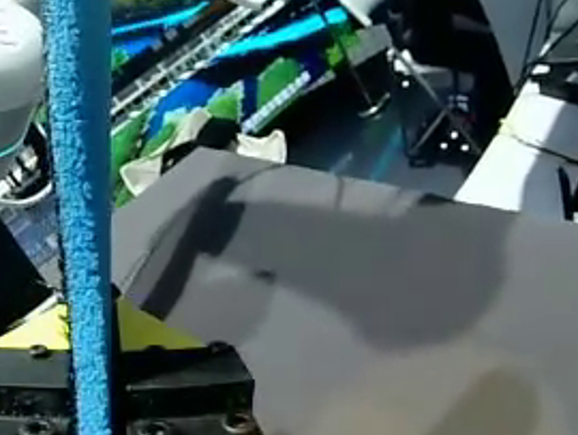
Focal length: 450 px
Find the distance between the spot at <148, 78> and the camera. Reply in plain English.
Looks like 220.3 cm.

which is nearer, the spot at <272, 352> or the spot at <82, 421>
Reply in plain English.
The spot at <82, 421>, by the look of it.

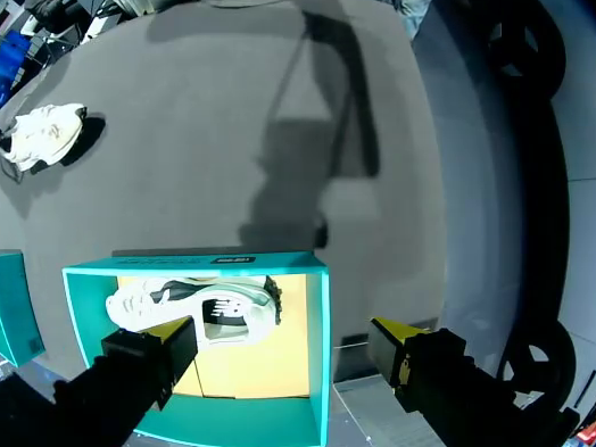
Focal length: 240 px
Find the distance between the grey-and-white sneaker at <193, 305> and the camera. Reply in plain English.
Looks like 27.0 cm.

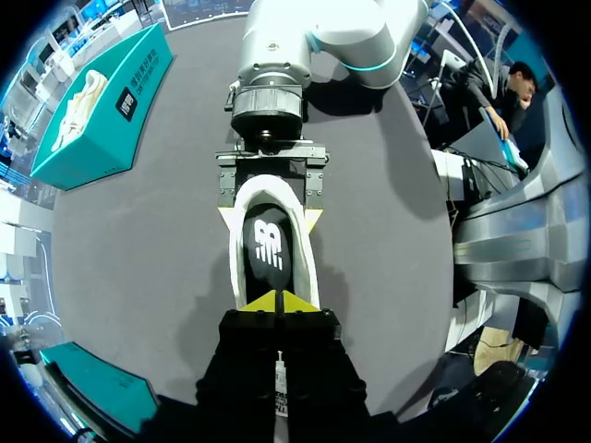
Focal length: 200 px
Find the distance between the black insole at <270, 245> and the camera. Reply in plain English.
Looks like 22.4 cm.

